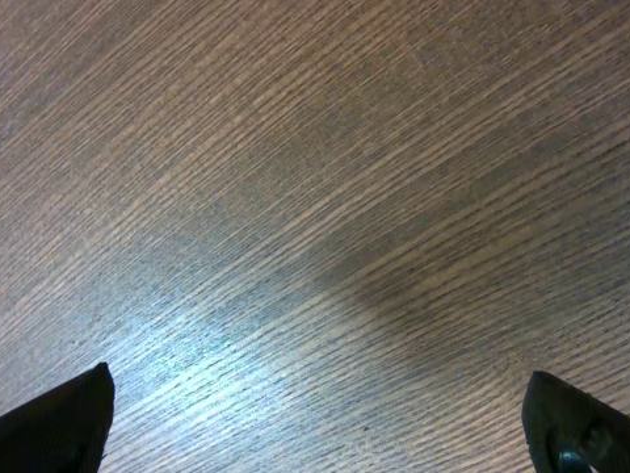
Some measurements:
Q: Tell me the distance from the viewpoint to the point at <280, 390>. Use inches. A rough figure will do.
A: 6 in
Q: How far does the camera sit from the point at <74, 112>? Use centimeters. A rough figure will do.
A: 18 cm
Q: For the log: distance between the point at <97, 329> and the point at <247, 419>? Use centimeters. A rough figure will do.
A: 7 cm
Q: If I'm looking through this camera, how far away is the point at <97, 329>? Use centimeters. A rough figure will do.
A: 18 cm
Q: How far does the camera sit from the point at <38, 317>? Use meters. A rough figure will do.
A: 0.19 m
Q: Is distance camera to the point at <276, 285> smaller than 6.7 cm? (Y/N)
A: N
